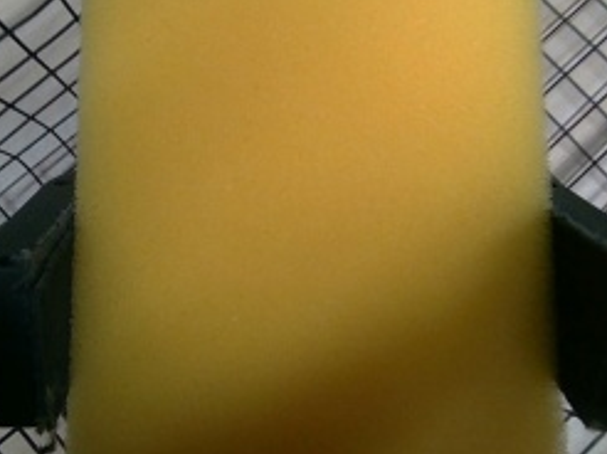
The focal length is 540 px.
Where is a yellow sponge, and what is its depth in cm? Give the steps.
Pixel: (307, 188)
Opposite edges: (77, 181), (546, 181)
Apparent size = 546 - 77 = 469 px
True size: about 6.6 cm
Distance = focal length * true size / apparent size = 540 * 6.6 / 469 = 7.6 cm
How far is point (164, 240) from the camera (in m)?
0.07
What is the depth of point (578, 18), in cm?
17.1
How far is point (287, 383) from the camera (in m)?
0.07
